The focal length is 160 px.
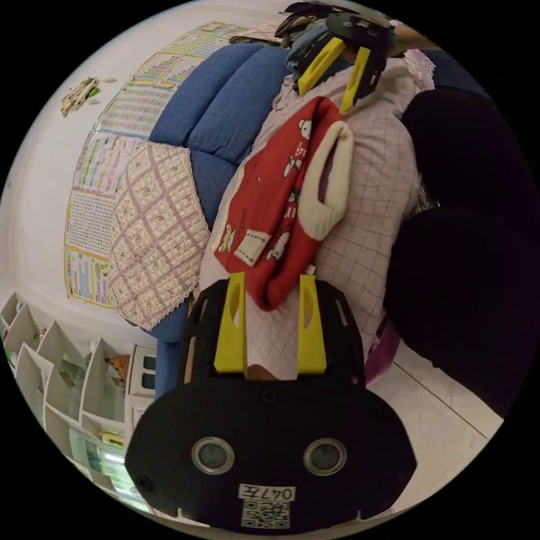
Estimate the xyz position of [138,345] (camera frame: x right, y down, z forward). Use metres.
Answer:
(-1.409, 0.727, 1.196)

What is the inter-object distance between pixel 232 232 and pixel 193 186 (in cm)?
41.8

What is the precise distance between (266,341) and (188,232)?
73.5cm

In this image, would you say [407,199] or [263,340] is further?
[263,340]

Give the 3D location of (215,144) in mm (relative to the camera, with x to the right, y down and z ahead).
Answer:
(-320, -725, 664)

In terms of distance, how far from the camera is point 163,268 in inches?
31.20

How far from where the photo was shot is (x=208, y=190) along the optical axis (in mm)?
738

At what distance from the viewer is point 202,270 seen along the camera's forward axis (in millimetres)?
798

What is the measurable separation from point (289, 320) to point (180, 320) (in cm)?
94.0

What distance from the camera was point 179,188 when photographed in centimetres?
67.2

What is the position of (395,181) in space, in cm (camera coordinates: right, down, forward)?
(17.2, -13.3, 16.0)

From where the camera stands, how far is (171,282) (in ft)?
2.71

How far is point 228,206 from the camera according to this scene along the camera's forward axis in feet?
2.25

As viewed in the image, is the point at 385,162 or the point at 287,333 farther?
the point at 287,333

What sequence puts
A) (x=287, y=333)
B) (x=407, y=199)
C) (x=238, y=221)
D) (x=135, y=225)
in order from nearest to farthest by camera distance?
(x=407, y=199) < (x=287, y=333) < (x=238, y=221) < (x=135, y=225)

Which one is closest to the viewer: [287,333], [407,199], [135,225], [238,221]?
[407,199]

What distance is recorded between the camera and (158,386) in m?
0.68

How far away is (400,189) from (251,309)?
370 mm

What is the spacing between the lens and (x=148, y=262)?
765 mm

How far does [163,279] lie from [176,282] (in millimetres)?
83

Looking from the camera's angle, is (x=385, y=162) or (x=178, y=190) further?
(x=178, y=190)

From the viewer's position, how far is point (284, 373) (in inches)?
10.29

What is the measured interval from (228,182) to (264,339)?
0.83 m
